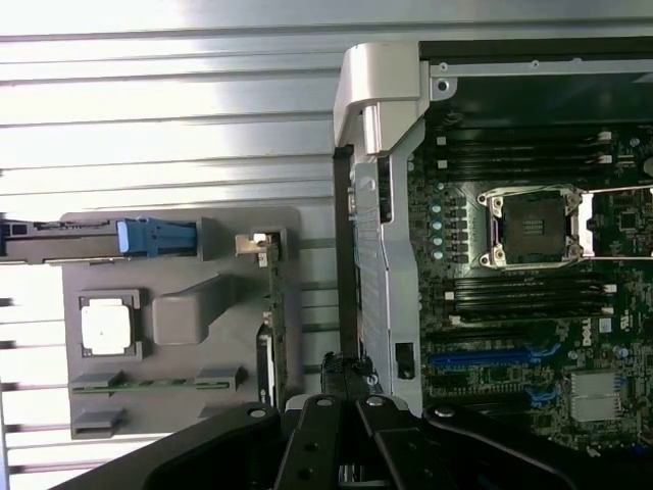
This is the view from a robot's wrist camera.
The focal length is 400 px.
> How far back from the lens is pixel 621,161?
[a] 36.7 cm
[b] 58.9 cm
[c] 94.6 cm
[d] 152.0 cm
a
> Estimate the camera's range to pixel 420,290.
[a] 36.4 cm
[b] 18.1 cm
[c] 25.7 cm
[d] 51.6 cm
a
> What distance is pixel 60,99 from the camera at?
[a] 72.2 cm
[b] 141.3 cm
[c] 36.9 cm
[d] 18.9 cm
c
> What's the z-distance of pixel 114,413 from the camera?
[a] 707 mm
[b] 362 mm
b
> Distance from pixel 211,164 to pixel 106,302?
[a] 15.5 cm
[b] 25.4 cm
a
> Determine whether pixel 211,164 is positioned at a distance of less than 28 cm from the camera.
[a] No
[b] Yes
a
